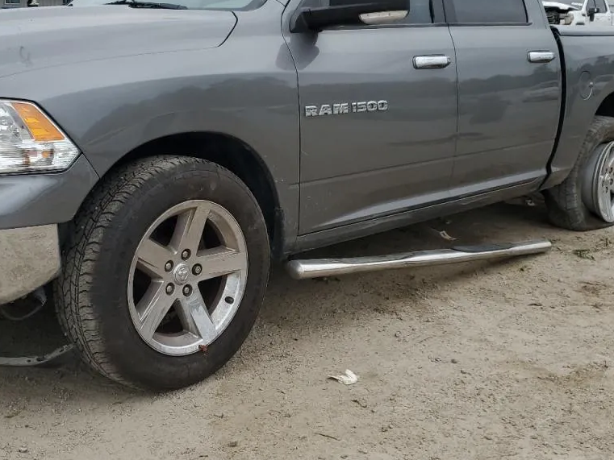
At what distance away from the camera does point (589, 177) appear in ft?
17.3

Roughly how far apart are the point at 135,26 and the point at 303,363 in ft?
4.94

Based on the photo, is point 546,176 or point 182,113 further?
point 546,176

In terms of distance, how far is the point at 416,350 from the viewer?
3.50 metres

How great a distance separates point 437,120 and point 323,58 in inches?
31.9

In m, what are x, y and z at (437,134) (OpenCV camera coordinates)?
(0.63, -0.47, 3.88)

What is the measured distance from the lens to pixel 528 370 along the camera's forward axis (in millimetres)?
3336

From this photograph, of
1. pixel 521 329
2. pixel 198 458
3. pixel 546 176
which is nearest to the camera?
pixel 198 458

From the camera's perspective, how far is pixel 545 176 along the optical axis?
4.89 meters

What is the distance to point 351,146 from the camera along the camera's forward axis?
3450mm

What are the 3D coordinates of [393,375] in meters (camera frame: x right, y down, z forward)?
(0.34, 0.57, 3.25)

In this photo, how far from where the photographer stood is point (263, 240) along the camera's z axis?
10.2ft

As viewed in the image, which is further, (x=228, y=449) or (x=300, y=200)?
(x=300, y=200)

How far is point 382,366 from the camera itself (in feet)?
10.9

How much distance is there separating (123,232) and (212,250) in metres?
0.49

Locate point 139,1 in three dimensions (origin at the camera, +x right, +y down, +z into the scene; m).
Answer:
(-0.79, -1.09, 3.67)

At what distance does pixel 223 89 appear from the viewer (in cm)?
292

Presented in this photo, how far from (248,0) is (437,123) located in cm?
114

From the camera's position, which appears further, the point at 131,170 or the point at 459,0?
the point at 459,0

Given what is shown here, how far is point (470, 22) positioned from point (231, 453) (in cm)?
265

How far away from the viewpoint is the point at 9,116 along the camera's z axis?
2412 mm

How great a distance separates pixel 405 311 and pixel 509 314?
49cm

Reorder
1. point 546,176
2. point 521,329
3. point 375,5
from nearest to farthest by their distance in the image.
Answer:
point 375,5 < point 521,329 < point 546,176
